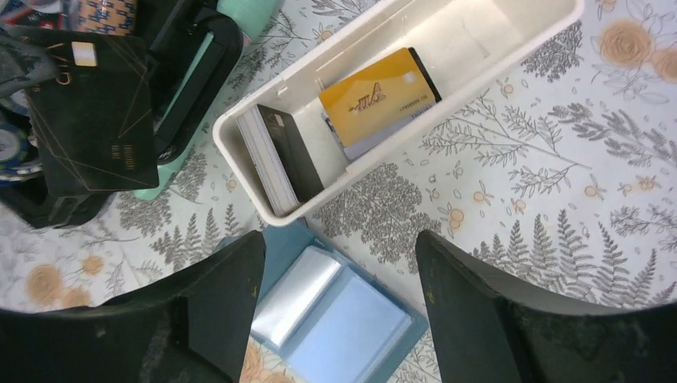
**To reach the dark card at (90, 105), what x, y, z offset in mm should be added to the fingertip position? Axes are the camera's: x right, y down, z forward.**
(-131, -65, 30)

